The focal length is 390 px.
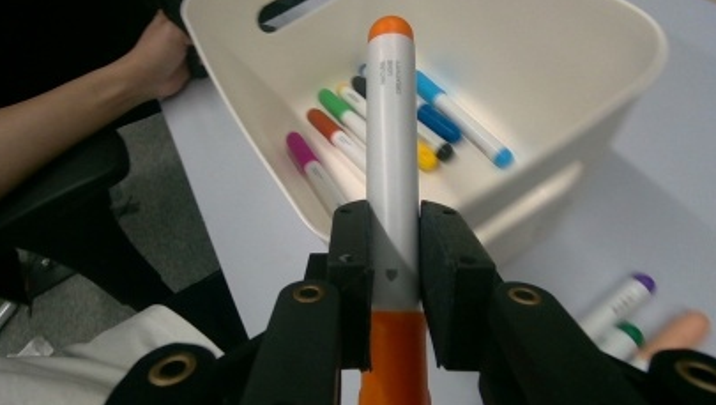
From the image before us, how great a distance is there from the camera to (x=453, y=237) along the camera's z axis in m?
0.085

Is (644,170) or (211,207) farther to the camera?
(211,207)

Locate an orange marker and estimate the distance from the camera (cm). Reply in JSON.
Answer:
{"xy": [391, 124], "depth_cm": 11.5}

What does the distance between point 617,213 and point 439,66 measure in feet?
0.631

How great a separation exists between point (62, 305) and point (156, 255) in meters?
0.329

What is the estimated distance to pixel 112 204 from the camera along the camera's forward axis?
1360mm

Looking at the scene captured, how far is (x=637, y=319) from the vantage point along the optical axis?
24.3 centimetres

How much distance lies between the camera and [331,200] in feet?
1.031

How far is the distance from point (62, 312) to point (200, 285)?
3.454 feet

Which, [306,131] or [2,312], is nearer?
[306,131]

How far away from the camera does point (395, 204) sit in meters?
0.105

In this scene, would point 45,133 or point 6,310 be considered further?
point 6,310

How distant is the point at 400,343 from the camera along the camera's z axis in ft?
0.301

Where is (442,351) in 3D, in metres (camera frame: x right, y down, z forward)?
(0.017, 0.030, 0.078)

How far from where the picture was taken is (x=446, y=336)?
0.077 m

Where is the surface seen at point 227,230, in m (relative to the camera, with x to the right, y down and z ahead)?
(-0.117, 0.026, 0.344)

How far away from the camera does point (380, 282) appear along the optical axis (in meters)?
0.097

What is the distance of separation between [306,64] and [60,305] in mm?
1295
